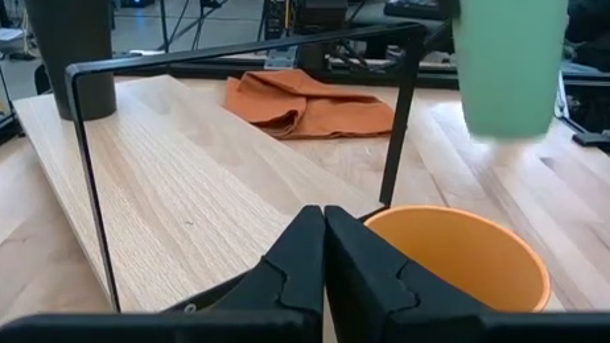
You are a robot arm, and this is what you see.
the spot at (358, 238) distance from lens (metres): 0.085
the spot at (20, 187) distance to camera (metres): 0.412
the spot at (201, 236) z distance from camera (metres): 0.281
measured depth of the spot at (53, 78) (metres): 0.418
real distance the spot at (485, 151) to the spot at (53, 78) (metres): 0.489
depth to the spot at (83, 13) (metres): 0.397
d_depth(the spot at (485, 151), the spot at (167, 293)) (metres): 0.284
